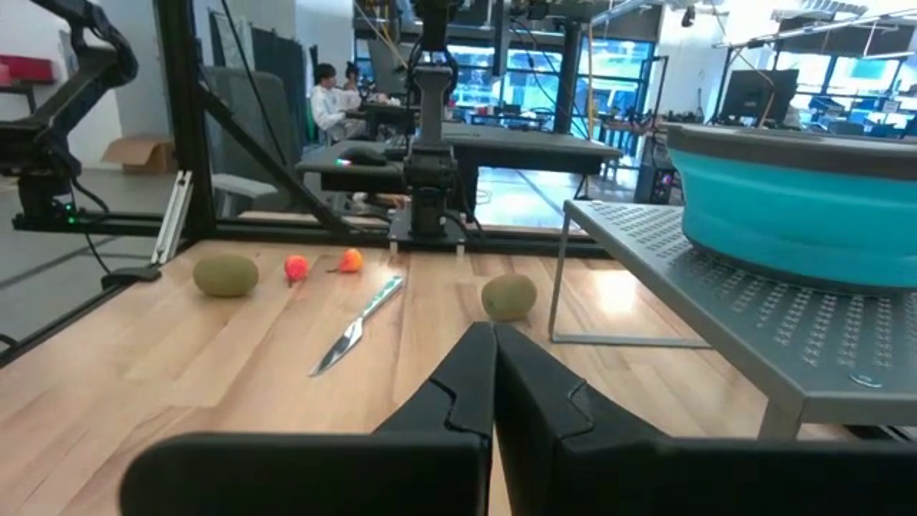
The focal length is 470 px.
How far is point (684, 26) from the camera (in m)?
4.629
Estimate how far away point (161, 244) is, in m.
0.643
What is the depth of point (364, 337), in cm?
48.6
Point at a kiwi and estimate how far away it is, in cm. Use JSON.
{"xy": [510, 293], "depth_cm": 53.1}
